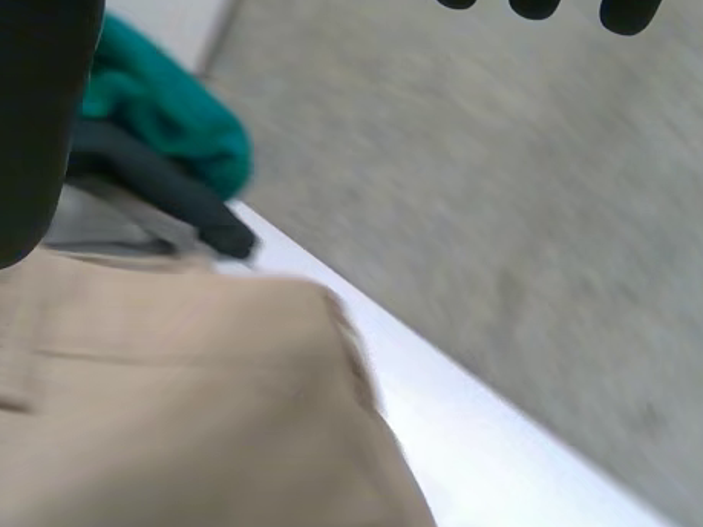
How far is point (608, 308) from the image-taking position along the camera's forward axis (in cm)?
62.0

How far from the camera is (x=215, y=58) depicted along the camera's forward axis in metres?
0.939

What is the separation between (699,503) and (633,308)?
18.5cm

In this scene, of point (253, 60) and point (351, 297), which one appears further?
point (253, 60)

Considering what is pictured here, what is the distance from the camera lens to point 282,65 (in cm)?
86.3

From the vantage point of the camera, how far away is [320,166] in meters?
0.820

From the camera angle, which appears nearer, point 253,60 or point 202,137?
point 202,137

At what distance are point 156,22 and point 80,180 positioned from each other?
1.585ft

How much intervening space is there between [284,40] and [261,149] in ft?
0.535

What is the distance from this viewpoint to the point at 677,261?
1.926 feet

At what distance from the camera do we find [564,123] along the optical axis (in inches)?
25.43

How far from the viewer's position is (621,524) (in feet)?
1.742

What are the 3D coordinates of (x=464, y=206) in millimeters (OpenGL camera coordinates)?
(133, 68, -707)

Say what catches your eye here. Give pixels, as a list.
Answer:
- trousers (123, 455)

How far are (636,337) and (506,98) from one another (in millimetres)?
293

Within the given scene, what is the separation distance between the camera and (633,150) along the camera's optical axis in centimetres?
60.9

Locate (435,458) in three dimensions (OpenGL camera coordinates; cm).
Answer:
(6.4, -14.7, -46.8)

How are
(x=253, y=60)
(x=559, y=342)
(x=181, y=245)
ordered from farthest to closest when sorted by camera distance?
(x=253, y=60) > (x=559, y=342) > (x=181, y=245)
